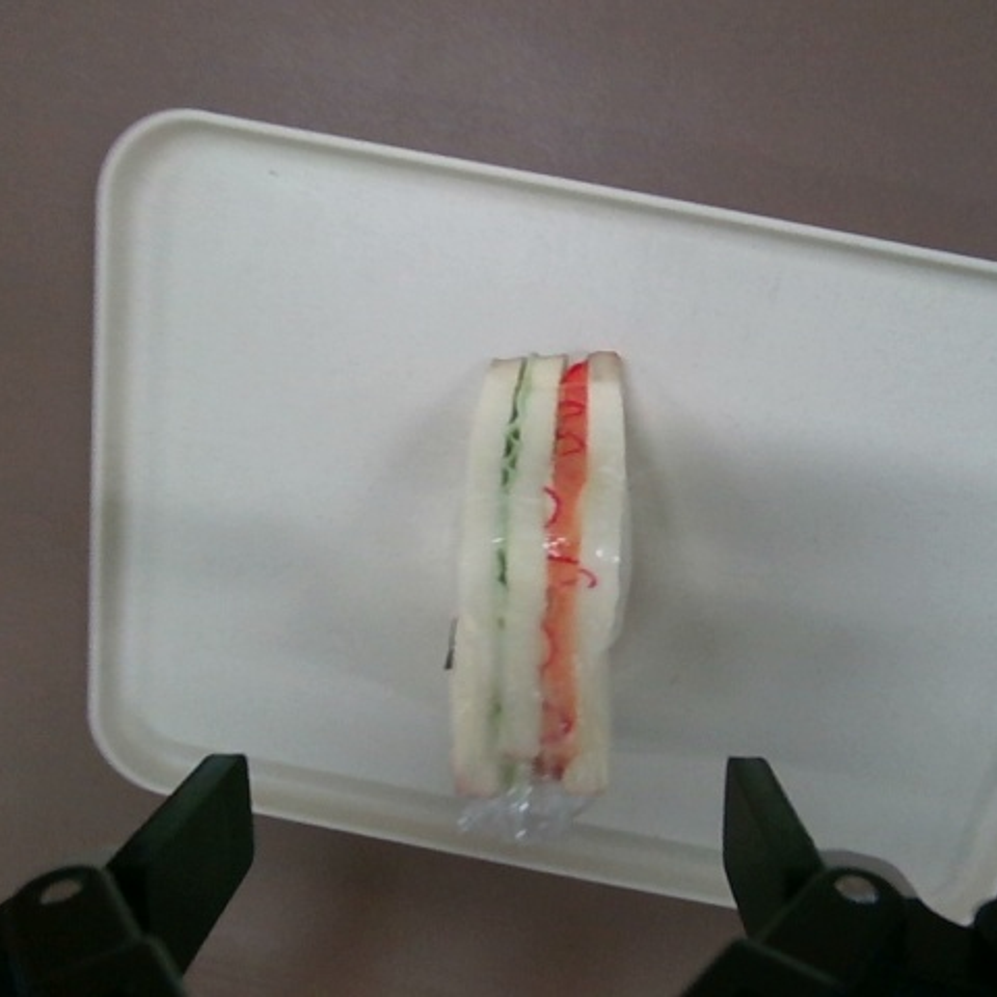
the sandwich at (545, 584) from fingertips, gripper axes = right 0.4 inches, up 0.9 inches, forward 2.4 inches
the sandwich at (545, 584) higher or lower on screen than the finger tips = higher
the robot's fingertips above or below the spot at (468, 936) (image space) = above
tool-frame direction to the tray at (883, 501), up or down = up
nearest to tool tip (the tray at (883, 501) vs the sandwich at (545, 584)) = the sandwich
